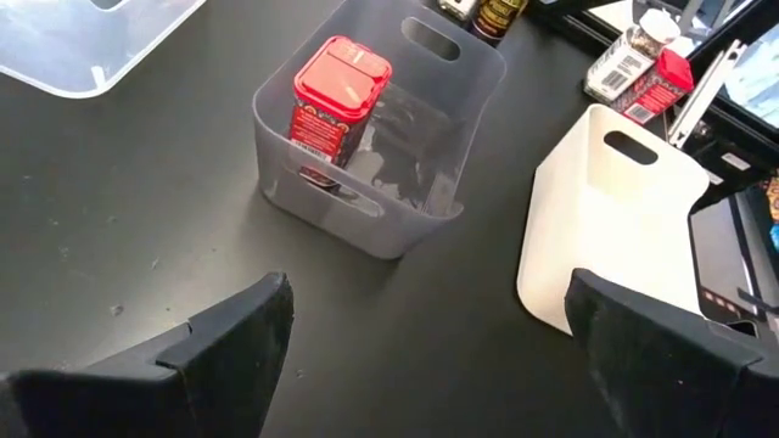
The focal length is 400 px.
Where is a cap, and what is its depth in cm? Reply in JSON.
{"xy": [659, 24], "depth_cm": 45.4}
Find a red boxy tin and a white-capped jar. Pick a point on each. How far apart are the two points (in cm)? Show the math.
Red boxy tin: pixel (342, 79), depth ≈ 24.1 cm
White-capped jar: pixel (628, 59), depth ≈ 47.8 cm
Difference in the image plane ≈ 33.9 cm
Depth difference = 47.8 - 24.1 = 23.7 cm
Total distance = sqrt(difference in the image plane^2 + depth difference^2) = sqrt(33.9^2 + 23.7^2) = 41.4 cm
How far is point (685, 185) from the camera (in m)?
0.372
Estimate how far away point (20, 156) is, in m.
0.236
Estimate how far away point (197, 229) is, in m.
0.255
